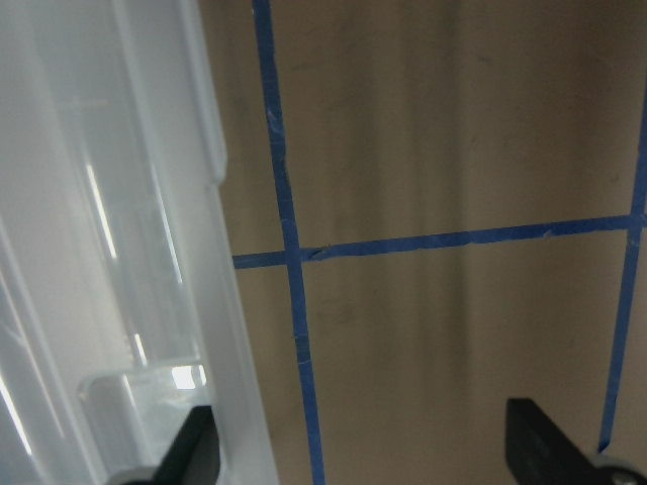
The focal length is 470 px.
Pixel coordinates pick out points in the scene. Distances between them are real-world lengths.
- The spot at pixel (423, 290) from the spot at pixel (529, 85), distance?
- 14.9 centimetres.
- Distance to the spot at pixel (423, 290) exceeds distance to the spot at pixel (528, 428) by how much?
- 20.4 centimetres.
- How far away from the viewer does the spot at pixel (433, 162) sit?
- 30.3 centimetres.
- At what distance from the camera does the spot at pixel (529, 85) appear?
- 28.9 centimetres.
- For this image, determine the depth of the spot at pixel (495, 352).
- 35.3 centimetres.
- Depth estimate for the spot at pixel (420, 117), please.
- 29.3 centimetres.
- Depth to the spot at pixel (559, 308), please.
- 34.3 centimetres.
